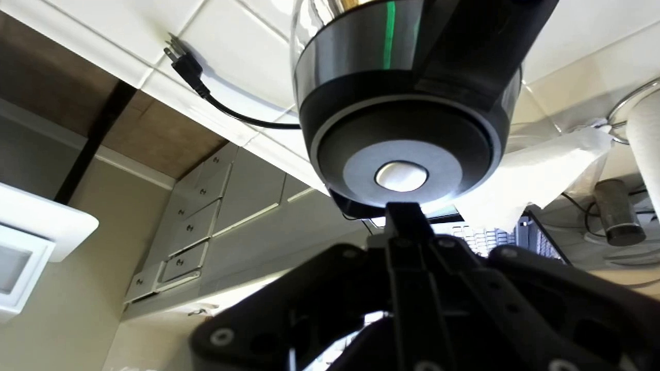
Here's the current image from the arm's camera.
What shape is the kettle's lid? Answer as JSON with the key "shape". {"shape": "round"}
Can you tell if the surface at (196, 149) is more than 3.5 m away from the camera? No
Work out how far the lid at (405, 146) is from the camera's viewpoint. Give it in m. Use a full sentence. The lid at (405, 146) has a depth from the camera of 0.18 m.
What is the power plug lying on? The power plug is lying on the tiled counter.
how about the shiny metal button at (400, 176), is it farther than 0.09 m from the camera Yes
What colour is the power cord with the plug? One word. Black
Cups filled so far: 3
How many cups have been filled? So far, 3 cups have been filled.
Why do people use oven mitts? People use oven mitts to protect their hands from hot dishes.
